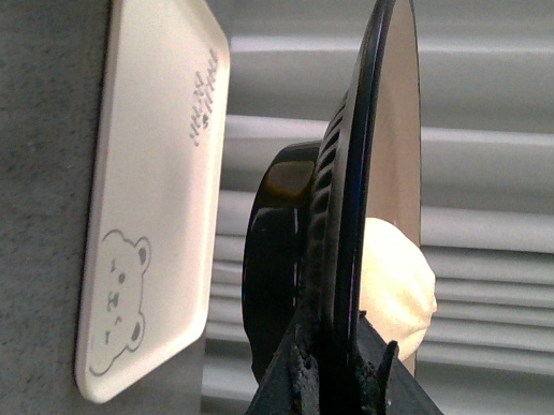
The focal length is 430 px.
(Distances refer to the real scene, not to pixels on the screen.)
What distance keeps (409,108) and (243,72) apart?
468 mm

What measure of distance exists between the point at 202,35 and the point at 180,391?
43.7cm

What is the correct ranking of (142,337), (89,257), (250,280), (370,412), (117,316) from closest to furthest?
(370,412), (250,280), (89,257), (117,316), (142,337)

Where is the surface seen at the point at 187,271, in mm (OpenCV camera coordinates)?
(-107, 77, 510)

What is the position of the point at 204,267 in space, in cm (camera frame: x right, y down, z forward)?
(-9.4, 7.9, 55.7)

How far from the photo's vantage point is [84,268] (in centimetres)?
30.2

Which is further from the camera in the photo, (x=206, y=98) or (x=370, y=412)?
(x=206, y=98)

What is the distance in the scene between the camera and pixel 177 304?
48.4 cm

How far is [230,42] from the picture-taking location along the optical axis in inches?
25.49

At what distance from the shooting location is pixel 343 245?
0.081m

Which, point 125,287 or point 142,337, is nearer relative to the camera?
point 125,287

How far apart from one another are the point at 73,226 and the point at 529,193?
1.724ft

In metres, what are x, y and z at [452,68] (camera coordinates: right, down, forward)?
(0.235, -0.187, 0.571)

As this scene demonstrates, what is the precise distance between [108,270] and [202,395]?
368 mm

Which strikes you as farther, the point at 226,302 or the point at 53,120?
the point at 226,302

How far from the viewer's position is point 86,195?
302 mm

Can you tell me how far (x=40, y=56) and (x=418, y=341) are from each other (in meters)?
0.253

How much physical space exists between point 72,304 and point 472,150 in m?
0.488

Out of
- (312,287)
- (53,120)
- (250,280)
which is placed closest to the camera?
(312,287)

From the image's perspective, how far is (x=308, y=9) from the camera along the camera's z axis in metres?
0.679

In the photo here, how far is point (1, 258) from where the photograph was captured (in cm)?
22.8

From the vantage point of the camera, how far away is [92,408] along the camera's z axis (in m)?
0.322

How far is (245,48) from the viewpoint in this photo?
0.627 metres
